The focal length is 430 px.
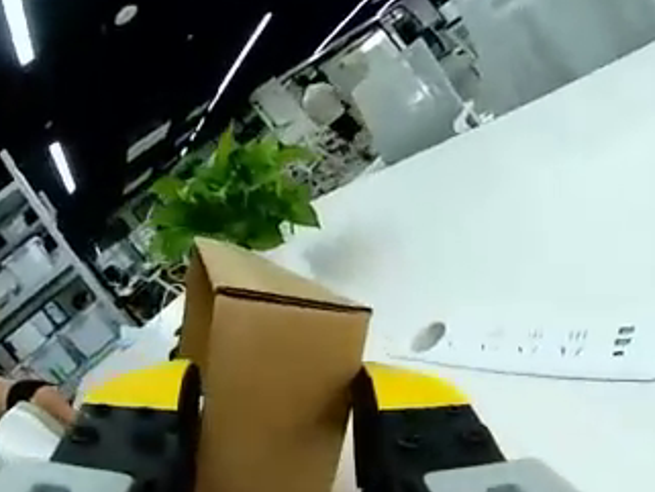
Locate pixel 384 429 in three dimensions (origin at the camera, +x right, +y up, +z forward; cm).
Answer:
(1.3, -3.9, 8.6)

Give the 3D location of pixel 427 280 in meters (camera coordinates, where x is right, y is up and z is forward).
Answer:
(0.127, -0.046, 0.538)

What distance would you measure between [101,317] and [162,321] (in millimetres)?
1056

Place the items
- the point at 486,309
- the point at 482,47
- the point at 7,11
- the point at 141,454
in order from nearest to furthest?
the point at 141,454, the point at 486,309, the point at 482,47, the point at 7,11

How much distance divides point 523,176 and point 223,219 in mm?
496

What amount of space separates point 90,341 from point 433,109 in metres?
2.262

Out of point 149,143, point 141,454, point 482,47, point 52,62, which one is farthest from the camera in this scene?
point 149,143

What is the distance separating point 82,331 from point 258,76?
4004 millimetres

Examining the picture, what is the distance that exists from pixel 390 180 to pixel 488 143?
1.173ft

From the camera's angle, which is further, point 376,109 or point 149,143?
point 149,143

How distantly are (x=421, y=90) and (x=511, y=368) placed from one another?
1590mm

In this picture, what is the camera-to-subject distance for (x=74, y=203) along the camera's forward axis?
4.595 metres

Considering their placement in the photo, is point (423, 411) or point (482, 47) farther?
point (482, 47)

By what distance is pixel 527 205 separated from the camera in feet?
1.646

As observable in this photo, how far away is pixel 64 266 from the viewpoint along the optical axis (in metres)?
2.235

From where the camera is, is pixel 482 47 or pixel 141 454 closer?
pixel 141 454

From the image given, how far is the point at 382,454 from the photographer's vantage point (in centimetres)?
7.8

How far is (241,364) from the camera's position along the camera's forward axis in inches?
4.11

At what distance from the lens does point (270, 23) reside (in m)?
4.705

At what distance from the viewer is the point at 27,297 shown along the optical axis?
2.160m

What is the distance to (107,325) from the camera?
2315 millimetres

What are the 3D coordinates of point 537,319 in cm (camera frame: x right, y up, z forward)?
(18.2, -6.9, 33.8)

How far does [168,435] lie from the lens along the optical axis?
0.247 feet
